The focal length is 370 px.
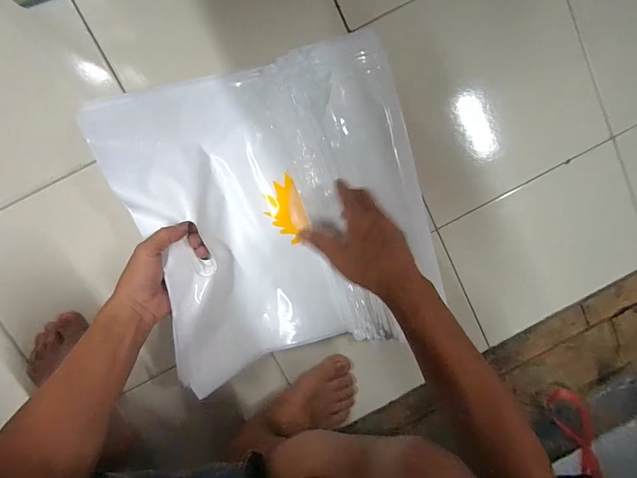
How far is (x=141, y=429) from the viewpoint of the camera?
19.49 inches

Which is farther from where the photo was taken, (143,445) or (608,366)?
(608,366)

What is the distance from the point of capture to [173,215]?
17.07 inches

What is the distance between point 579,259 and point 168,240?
1.995ft

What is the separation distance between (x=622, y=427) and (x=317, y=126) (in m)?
0.695

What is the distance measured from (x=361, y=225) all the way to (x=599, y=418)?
0.539 meters

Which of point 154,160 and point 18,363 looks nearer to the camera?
point 154,160

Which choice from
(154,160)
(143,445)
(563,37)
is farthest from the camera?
(563,37)

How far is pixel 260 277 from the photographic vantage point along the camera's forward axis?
1.687 ft

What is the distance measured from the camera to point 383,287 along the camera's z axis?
385 mm

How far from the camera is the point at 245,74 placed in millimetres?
449

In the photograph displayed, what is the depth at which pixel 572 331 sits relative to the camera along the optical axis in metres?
0.595

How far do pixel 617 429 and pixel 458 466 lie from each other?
0.587m

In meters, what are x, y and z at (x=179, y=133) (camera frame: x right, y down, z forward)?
(-0.169, -0.127, 0.440)

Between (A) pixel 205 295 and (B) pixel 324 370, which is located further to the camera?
(B) pixel 324 370

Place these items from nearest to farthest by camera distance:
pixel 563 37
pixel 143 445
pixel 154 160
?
pixel 154 160 < pixel 143 445 < pixel 563 37

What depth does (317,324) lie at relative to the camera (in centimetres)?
52.5

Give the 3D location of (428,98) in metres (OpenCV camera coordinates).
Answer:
(0.191, -0.247, 0.659)

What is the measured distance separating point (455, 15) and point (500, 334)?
0.507 meters

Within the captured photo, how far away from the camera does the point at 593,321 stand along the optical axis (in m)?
0.596

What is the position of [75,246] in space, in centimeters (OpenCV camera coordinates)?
(-34.0, 1.1, 50.1)

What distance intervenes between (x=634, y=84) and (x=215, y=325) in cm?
79.9

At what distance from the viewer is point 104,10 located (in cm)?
46.8
